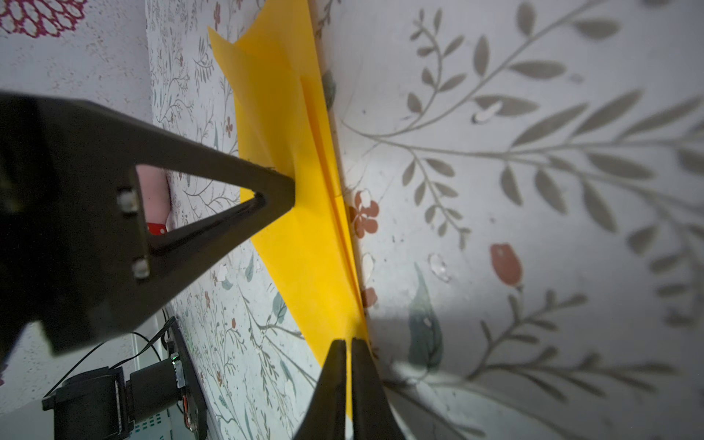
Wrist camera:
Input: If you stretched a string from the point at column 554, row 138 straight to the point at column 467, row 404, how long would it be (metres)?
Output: 0.068 m
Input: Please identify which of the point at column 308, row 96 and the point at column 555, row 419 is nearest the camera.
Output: the point at column 555, row 419
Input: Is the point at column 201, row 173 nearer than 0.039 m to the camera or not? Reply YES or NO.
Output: NO
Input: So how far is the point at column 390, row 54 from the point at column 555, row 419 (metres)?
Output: 0.099 m
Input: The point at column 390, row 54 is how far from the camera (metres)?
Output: 0.078 m
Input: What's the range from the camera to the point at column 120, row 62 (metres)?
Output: 0.473 m
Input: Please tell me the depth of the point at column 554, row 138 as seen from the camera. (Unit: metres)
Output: 0.051 m
